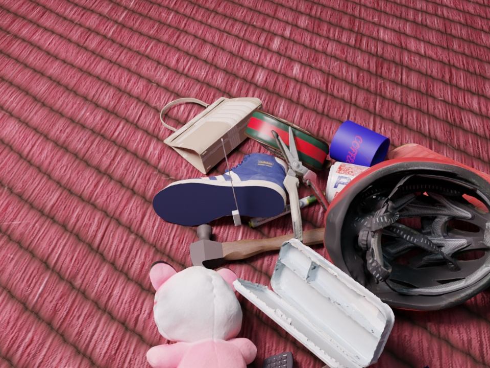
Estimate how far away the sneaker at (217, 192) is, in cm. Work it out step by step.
Edges: (153, 198), (283, 182)
True span across the line of sight ≈ 22.7 cm
Span in the image = √((283 - 153)² + (198 - 182)²) = 131 px
Focal length ≈ 470 px
Distance from the camera = focal length · true span / span in the image = 470 · 22.7 / 131 = 81.4 cm
